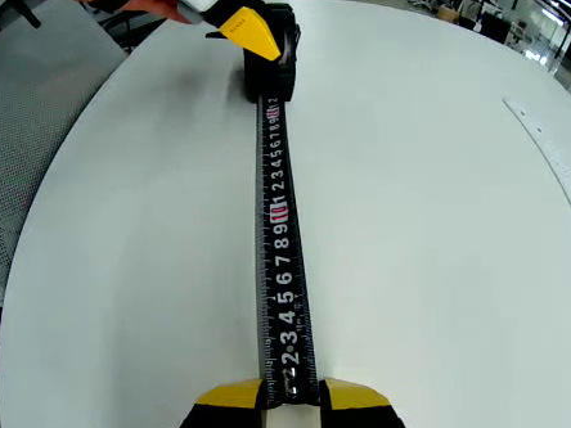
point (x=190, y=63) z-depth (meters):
0.299
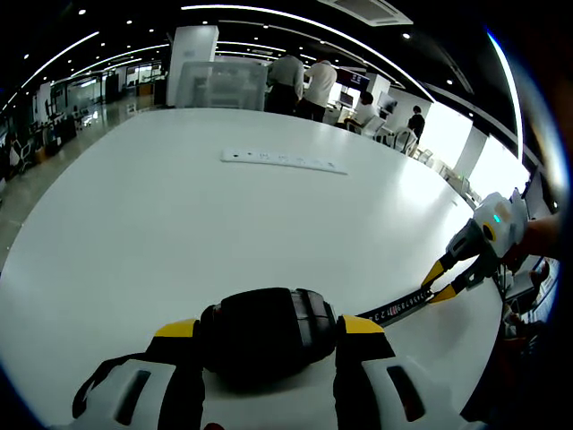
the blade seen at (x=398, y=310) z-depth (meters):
0.168
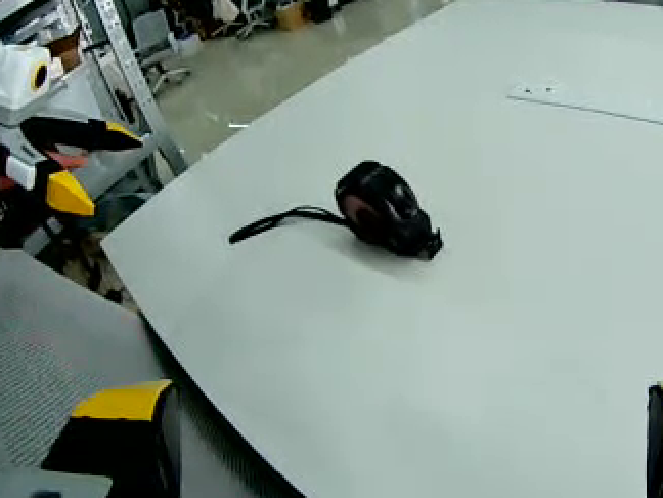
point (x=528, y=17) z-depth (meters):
0.828
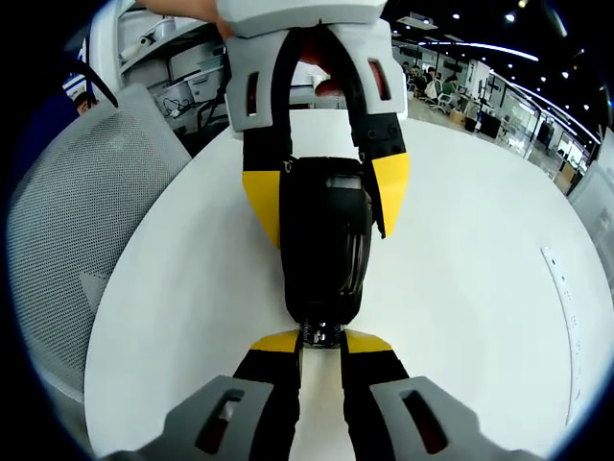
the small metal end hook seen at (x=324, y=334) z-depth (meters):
0.105
